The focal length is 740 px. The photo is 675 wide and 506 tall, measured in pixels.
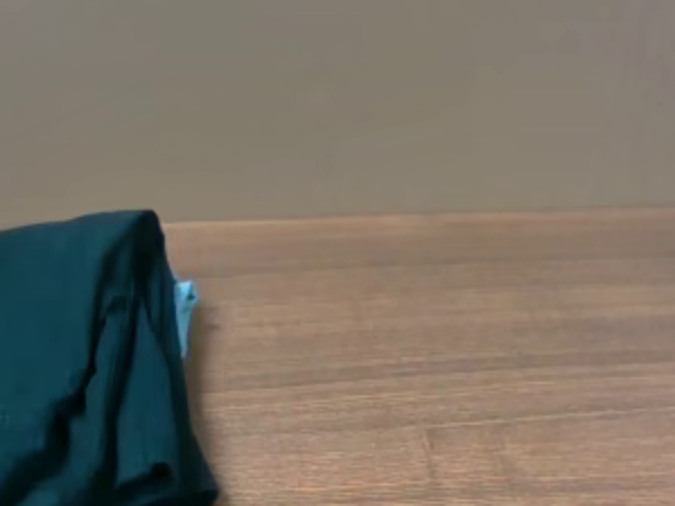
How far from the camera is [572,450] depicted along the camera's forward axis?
1.191ft

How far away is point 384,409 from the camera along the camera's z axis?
39.0 centimetres

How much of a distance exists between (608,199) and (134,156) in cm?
39.8

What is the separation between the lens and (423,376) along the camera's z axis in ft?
1.371

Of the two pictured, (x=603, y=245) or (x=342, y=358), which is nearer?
(x=342, y=358)

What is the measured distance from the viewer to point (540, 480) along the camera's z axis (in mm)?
343

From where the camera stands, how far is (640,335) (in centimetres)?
45.9

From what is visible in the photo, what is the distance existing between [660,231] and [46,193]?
499 mm

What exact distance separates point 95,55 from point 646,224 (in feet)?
1.483

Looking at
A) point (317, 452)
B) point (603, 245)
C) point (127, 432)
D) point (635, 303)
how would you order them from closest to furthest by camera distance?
point (127, 432), point (317, 452), point (635, 303), point (603, 245)

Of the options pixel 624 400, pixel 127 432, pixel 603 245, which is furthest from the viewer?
pixel 603 245

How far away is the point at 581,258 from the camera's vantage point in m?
0.552

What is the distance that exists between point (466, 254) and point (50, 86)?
34.1 cm

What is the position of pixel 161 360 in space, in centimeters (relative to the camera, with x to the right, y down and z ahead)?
(-8.5, 5.2, 34.7)

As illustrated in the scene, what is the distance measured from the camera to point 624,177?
63.0 centimetres

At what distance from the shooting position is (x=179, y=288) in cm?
44.0

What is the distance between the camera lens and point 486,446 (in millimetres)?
364

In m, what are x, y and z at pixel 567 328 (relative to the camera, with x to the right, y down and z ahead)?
(0.144, 0.048, 0.464)

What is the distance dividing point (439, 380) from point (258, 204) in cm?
26.3

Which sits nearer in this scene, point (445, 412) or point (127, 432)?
point (127, 432)

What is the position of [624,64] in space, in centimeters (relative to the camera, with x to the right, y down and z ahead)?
(22.0, -14.4, 58.5)

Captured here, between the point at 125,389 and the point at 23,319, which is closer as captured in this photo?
the point at 125,389

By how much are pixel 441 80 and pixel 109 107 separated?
258mm
